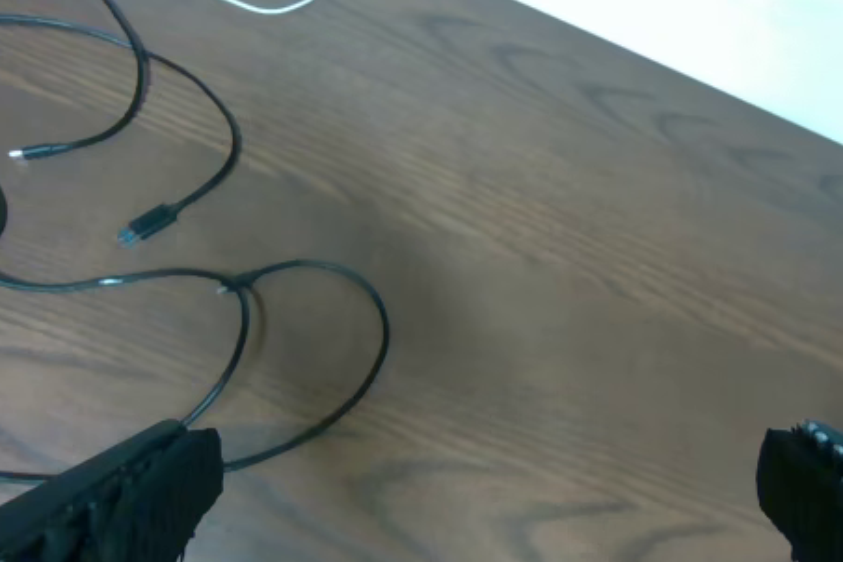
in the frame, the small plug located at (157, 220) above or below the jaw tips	above
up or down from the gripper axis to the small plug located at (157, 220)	down
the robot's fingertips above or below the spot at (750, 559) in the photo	above
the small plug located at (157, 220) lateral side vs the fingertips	left
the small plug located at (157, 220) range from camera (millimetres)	447
